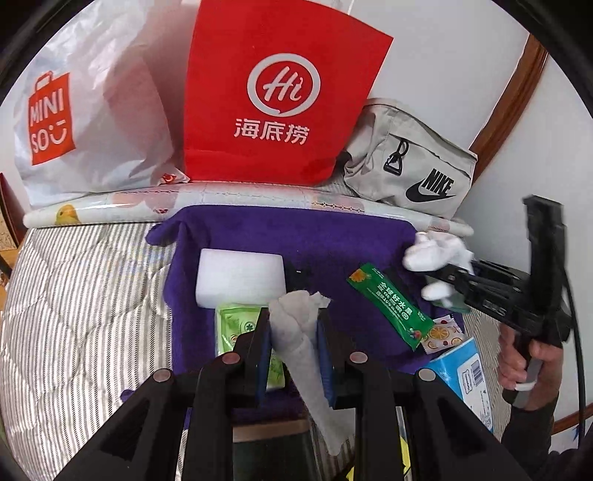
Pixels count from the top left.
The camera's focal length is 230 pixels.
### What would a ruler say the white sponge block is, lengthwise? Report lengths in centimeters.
approximately 7.9 cm

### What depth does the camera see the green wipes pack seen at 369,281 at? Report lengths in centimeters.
approximately 27.2 cm

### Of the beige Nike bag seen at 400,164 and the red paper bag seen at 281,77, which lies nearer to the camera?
the red paper bag

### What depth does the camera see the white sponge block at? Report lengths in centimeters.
approximately 19.4 cm

